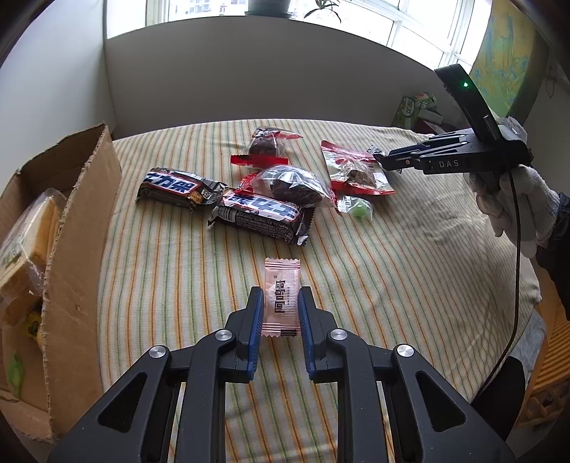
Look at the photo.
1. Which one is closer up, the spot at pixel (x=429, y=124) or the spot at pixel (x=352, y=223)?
the spot at pixel (x=352, y=223)
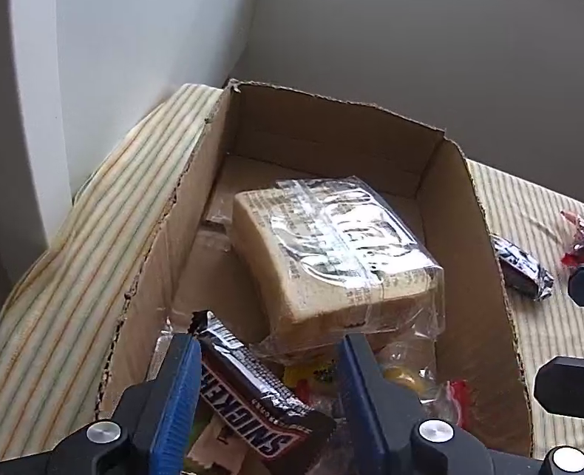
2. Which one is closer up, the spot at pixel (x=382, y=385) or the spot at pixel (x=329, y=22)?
the spot at pixel (x=382, y=385)
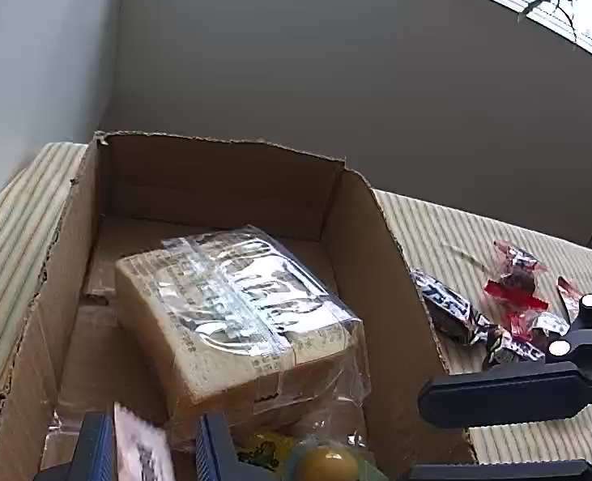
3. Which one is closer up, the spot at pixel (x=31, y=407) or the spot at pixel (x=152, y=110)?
the spot at pixel (x=31, y=407)
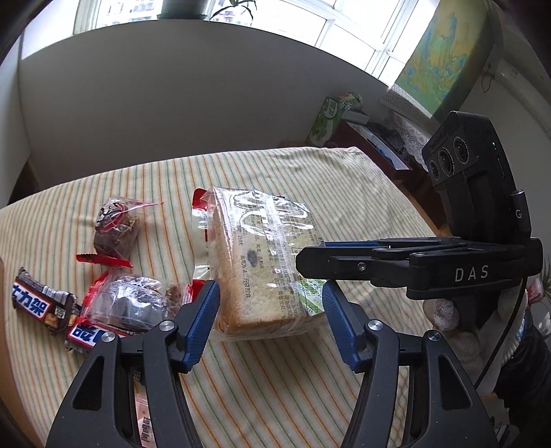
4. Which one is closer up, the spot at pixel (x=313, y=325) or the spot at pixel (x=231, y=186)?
the spot at pixel (x=313, y=325)
